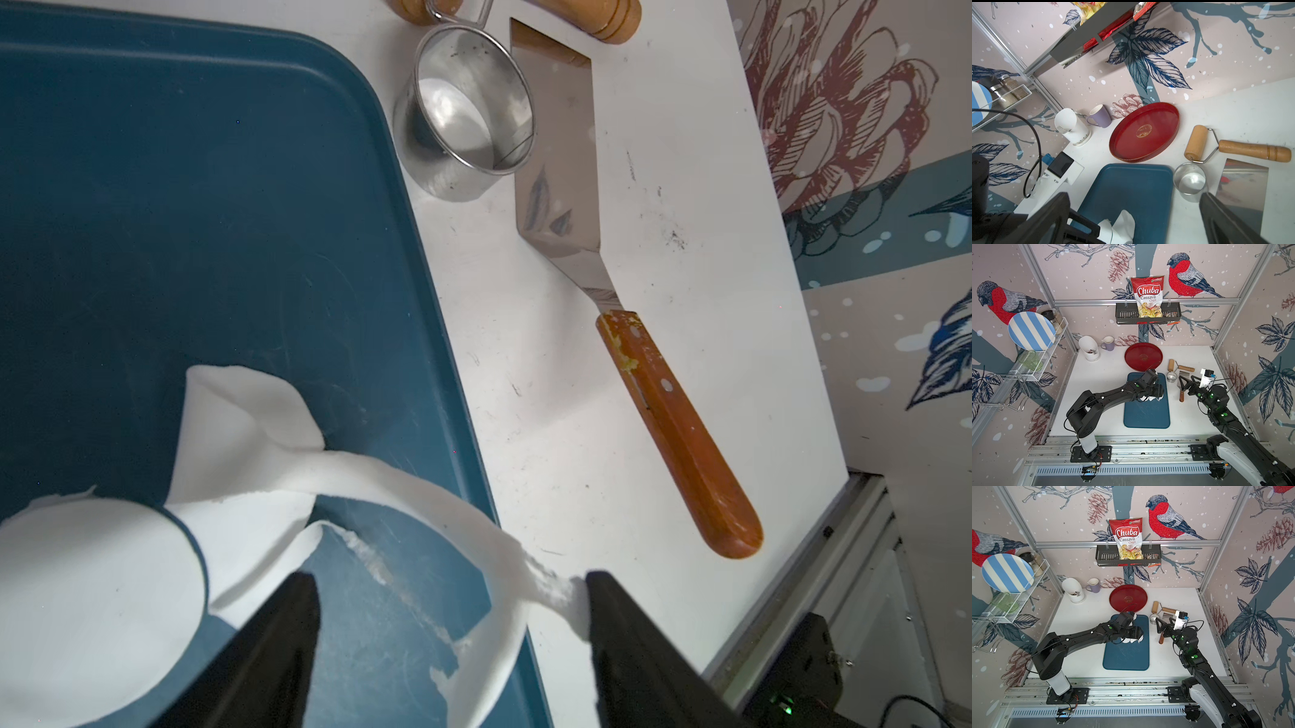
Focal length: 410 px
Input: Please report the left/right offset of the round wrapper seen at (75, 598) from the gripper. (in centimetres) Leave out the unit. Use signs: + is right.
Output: -12.0
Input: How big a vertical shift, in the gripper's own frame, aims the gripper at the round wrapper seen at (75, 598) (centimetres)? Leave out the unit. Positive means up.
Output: -3.5
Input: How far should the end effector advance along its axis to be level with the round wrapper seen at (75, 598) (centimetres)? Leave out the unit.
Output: 2.1
